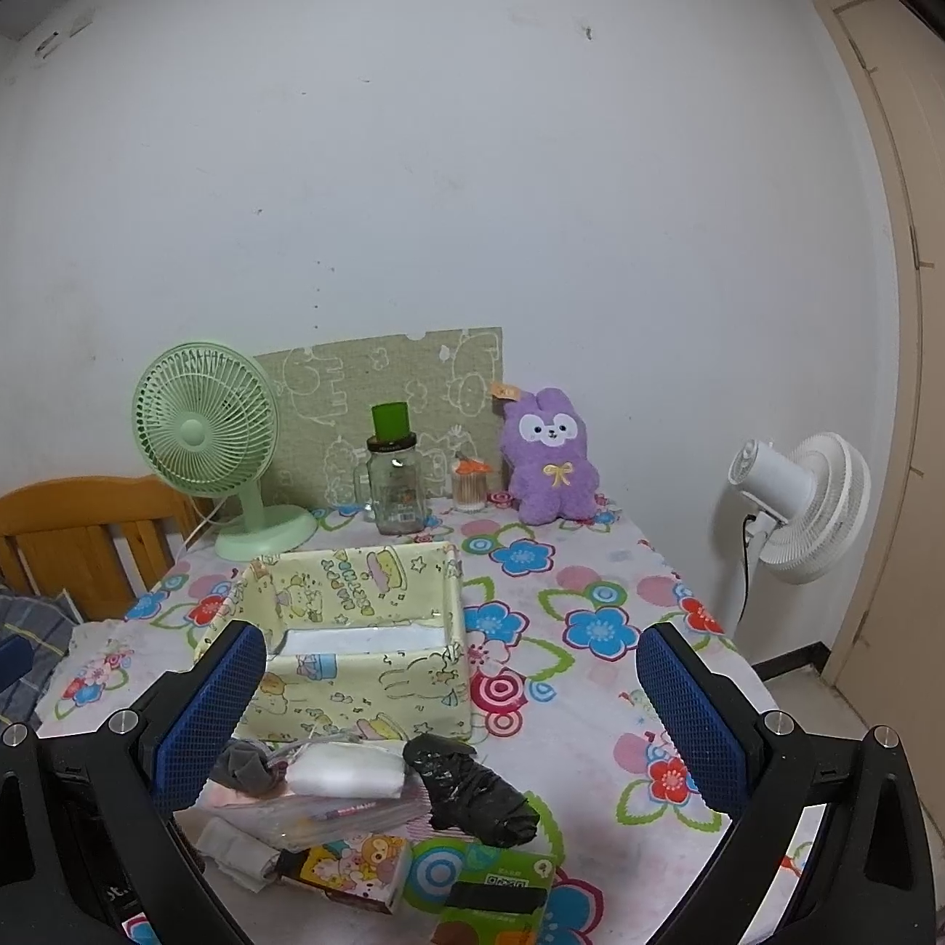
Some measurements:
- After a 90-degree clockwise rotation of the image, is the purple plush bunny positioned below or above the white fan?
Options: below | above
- above
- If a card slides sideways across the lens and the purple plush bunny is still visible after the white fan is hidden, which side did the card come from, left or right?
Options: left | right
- right
